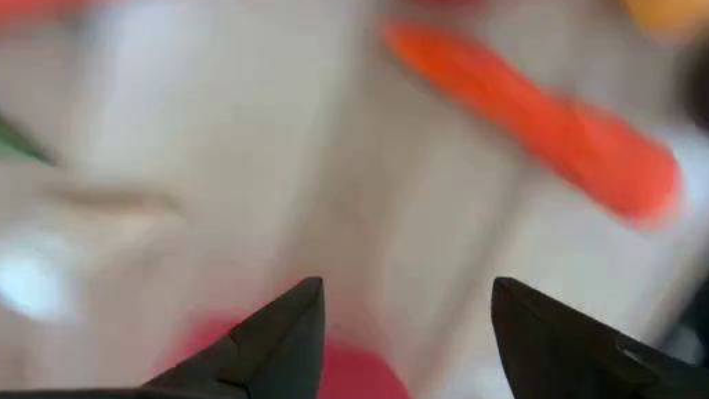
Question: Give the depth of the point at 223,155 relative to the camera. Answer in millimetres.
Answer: About 188 mm from the camera.

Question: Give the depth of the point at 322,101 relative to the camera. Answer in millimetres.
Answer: About 187 mm from the camera.

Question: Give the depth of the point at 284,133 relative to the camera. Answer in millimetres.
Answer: About 189 mm from the camera.

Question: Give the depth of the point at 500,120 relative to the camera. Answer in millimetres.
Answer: About 182 mm from the camera.

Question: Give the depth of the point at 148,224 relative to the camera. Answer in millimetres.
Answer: About 179 mm from the camera.

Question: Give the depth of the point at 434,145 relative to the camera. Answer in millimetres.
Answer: About 201 mm from the camera.

